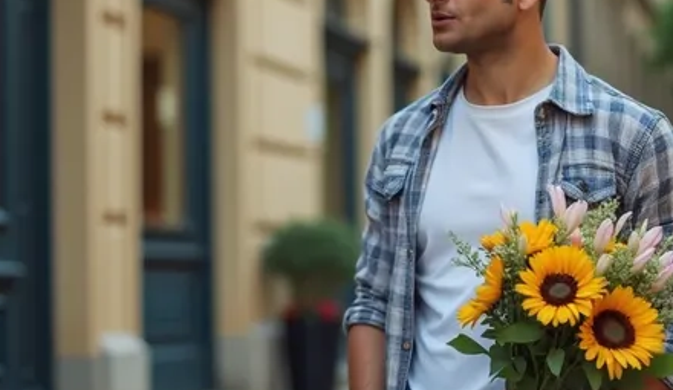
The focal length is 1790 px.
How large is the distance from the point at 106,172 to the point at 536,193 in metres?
8.04

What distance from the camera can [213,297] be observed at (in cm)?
1318

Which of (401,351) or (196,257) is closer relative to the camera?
(401,351)

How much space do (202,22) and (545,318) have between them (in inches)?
428

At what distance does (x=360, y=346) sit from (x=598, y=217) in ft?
1.95

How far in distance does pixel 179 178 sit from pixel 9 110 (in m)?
3.03

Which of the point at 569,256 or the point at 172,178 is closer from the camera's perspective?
the point at 569,256

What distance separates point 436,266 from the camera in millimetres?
2980

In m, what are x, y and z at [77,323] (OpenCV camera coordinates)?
(-1.50, 0.74, 10.40)

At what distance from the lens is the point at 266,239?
13.9m

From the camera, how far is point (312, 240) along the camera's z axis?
44.2 feet

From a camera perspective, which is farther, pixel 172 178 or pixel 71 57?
pixel 172 178

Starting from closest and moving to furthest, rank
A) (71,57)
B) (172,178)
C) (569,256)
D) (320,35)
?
(569,256)
(71,57)
(172,178)
(320,35)

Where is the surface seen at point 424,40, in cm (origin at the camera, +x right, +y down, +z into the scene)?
(95, -166, 1921)

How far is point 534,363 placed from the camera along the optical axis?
104 inches

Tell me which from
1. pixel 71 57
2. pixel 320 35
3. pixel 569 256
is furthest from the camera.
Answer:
pixel 320 35

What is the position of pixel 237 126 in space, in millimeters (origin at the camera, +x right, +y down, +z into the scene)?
(-730, -509, 13260)

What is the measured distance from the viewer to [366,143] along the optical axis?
17137 mm

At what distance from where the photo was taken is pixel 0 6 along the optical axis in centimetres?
1008

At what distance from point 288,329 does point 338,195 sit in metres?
3.47

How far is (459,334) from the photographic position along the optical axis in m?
2.80

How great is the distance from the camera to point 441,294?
2972mm

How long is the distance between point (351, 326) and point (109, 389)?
7468 mm
